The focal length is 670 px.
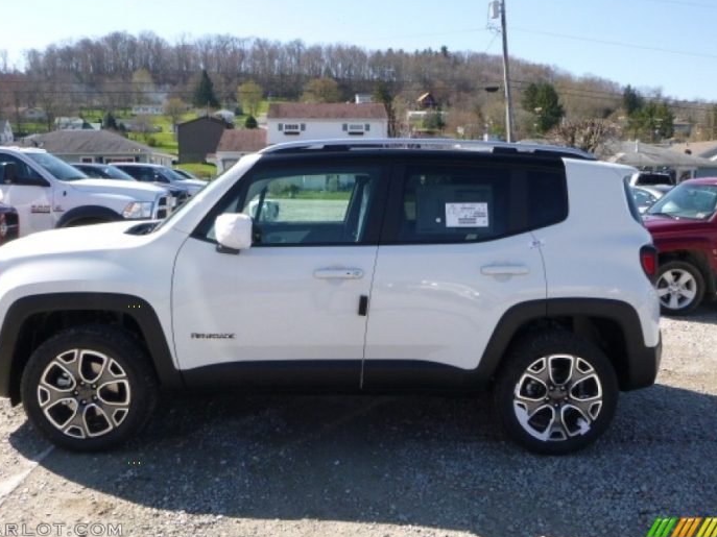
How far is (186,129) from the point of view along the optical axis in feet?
246

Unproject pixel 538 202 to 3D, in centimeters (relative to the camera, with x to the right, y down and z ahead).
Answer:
(109, -40, 408)

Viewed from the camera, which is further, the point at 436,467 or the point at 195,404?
the point at 195,404

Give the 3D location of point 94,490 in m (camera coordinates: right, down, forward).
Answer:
(-1.43, 1.20, 3.60)

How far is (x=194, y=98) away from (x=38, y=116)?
1779 cm

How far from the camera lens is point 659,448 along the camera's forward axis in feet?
13.9

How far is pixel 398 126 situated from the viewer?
53.6 meters

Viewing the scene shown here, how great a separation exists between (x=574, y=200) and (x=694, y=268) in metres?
4.84

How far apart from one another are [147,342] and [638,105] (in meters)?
81.5

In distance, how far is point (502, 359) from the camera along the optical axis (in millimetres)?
4075

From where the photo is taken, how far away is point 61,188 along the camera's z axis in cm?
917

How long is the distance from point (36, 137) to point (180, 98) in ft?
56.4

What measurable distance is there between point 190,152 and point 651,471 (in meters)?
77.6

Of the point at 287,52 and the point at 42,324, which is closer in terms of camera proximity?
the point at 42,324

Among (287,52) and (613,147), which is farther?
(613,147)

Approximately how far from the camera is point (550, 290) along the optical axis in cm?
393

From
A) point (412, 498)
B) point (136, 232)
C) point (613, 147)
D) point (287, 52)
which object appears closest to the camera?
point (412, 498)

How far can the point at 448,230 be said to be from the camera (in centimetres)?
400

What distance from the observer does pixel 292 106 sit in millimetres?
59555

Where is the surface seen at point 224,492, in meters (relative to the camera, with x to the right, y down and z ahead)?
(-0.72, 1.20, 3.59)

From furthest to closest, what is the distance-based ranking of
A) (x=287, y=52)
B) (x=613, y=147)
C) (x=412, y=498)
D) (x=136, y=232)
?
(x=613, y=147) > (x=287, y=52) > (x=136, y=232) > (x=412, y=498)

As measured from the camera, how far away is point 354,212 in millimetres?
4174

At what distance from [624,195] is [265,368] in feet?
8.00
